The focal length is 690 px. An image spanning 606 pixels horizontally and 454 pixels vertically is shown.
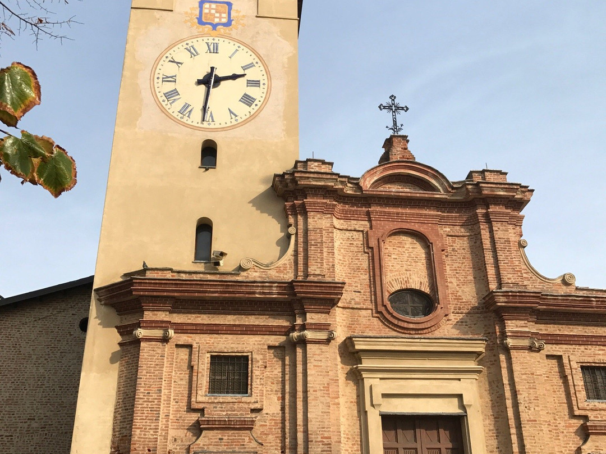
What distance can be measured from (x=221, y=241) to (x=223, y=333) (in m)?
2.46

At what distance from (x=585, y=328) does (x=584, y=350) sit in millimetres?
552

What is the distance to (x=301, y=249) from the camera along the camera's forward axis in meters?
16.7

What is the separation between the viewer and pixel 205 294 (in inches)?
609

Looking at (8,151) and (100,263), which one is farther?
(100,263)

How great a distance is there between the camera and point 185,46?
19375 millimetres

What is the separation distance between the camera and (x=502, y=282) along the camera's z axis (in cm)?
1678

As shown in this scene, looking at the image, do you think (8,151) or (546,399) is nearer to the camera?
(8,151)

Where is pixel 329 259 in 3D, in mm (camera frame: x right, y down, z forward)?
(643, 792, 16531)

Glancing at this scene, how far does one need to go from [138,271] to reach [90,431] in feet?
11.8

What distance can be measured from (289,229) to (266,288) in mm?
1873

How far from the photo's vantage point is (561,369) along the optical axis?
16234mm

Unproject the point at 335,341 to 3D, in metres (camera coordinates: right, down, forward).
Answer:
(0.74, 2.63, 15.72)

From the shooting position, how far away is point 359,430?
15.0 metres

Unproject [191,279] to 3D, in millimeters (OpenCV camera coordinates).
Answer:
(-2516, 1185, 15484)

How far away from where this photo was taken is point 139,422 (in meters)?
14.1

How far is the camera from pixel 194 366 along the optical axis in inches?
590

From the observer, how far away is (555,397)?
51.9 feet

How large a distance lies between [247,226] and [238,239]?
0.41 metres

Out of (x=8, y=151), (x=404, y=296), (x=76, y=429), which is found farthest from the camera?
(x=404, y=296)

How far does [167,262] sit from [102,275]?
1.53 m

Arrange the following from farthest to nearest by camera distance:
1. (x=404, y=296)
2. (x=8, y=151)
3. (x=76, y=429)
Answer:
(x=404, y=296) > (x=76, y=429) > (x=8, y=151)

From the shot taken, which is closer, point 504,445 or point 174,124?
point 504,445
